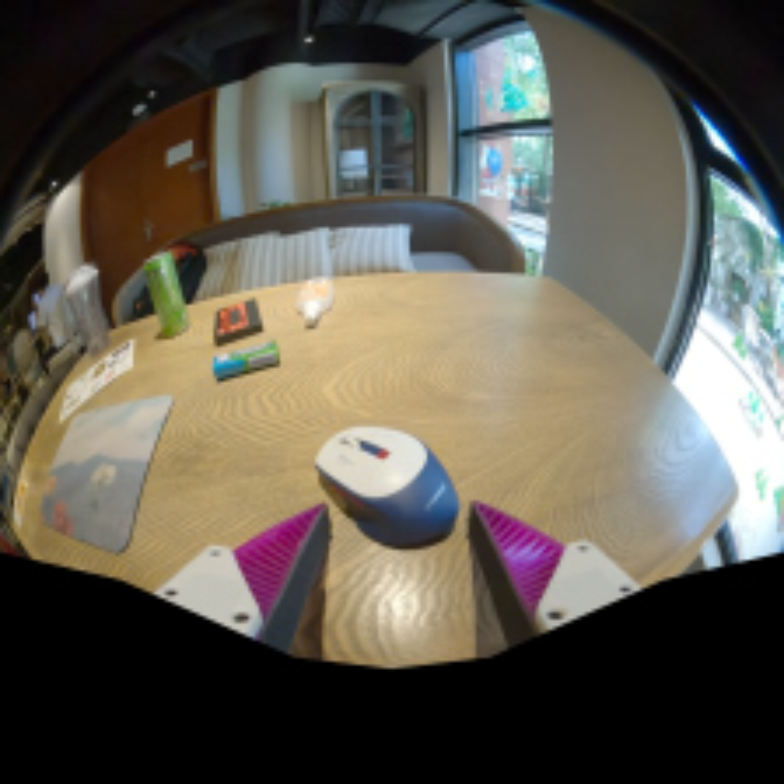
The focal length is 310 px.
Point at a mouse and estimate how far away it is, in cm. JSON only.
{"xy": [397, 495], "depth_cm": 17.5}
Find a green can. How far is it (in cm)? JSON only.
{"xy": [159, 271], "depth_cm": 35.8}
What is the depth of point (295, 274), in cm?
109.4
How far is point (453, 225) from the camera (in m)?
1.31
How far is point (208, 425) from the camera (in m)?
0.27
